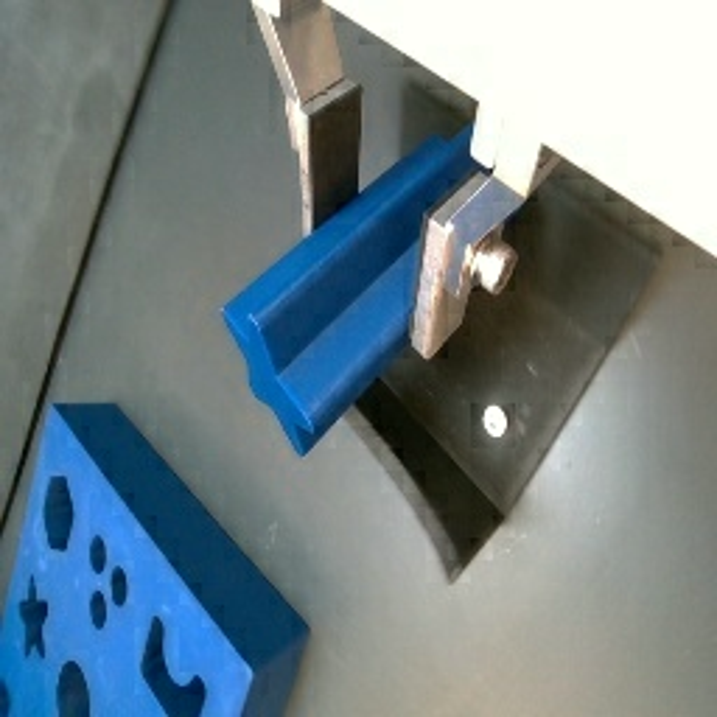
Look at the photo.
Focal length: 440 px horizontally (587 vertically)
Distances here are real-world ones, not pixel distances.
**Distance between the spot at pixel (320, 208) and the spot at pixel (536, 497) please
No need to be exact. Tell me briefly.**
My estimate is 0.14 m.

**Distance between the spot at pixel (502, 331) and the spot at pixel (485, 418) please
No need to be exact. Tell me briefly.**
My estimate is 0.03 m.

**Distance between the spot at pixel (460, 589) and the spot at pixel (228, 651) please
No need to be exact. Tell me briefly.**
My estimate is 0.12 m.

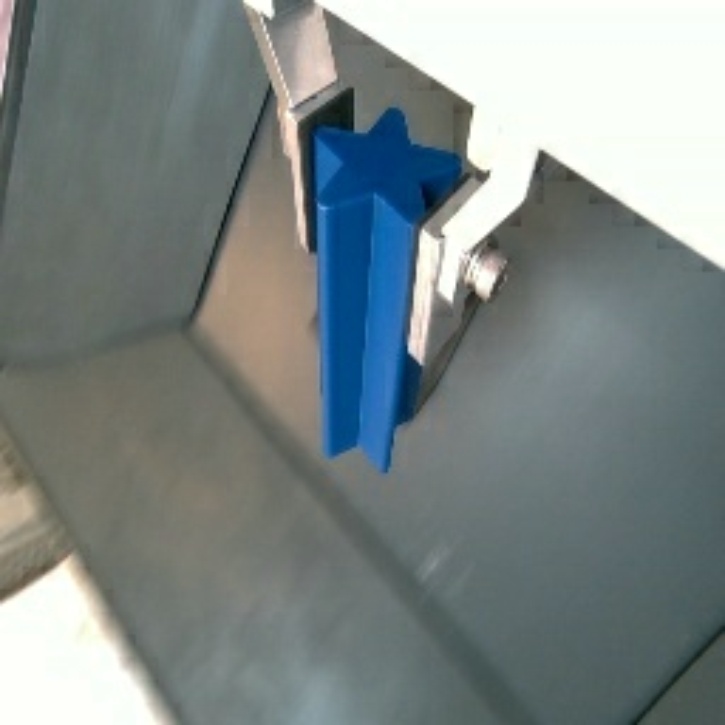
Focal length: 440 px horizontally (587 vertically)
**Distance between the spot at pixel (658, 505) and the spot at pixel (293, 349) please
No need to be exact. Tell me briefly.**
My estimate is 0.34 m.

**Distance between the spot at pixel (607, 542) and the spot at pixel (89, 49) please
No need to be exact. Tell me briefly.**
My estimate is 0.56 m.

**Distance between the spot at pixel (686, 531) and the spot at pixel (111, 117) please
No need to be exact. Tell me briefly.**
My estimate is 0.57 m.

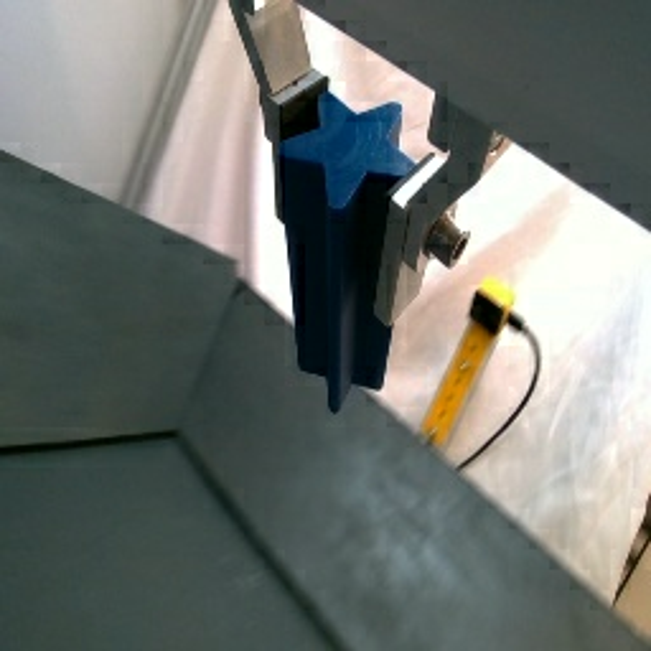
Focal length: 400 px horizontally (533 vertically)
**Distance between the spot at pixel (303, 466) and the spot at pixel (326, 568) please
No need to be exact. Tell me briefly.**
My estimate is 0.09 m.

**Distance between the spot at pixel (395, 446) and the spot at pixel (72, 593) please
No need to be exact. Tell me briefly.**
My estimate is 0.34 m.

**Distance between the spot at pixel (24, 230) and the spot at pixel (581, 268) please
No need to be exact. Tell me briefly.**
My estimate is 0.64 m.

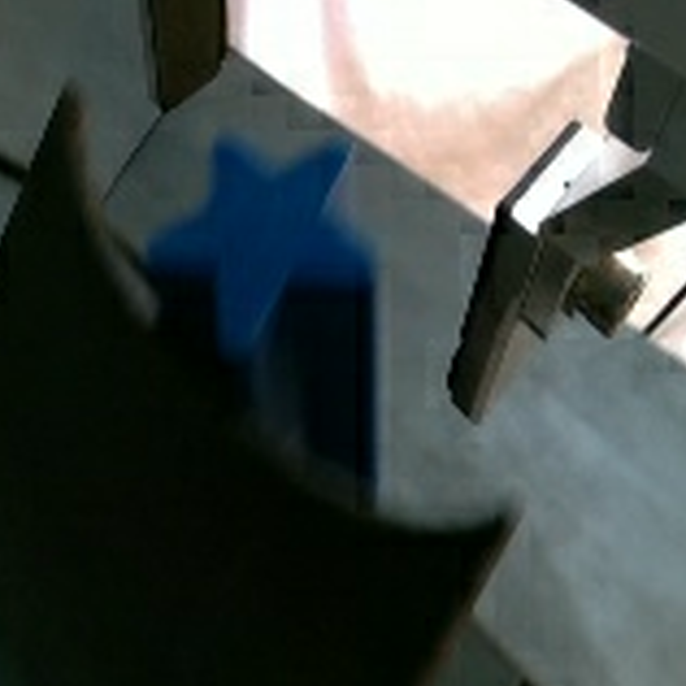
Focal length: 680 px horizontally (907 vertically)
**Distance between the spot at pixel (449, 128) and the spot at pixel (284, 149) please
No need to be exact. Tell me briefly.**
My estimate is 0.19 m.

**Distance between the spot at pixel (458, 184) and the spot at pixel (466, 158) please
No need to be exact. Tell me briefly.**
My estimate is 0.02 m.

**Distance between the spot at pixel (336, 527) and the spot at pixel (54, 288) please
No need to be exact. Tell me briefly.**
My estimate is 0.08 m.

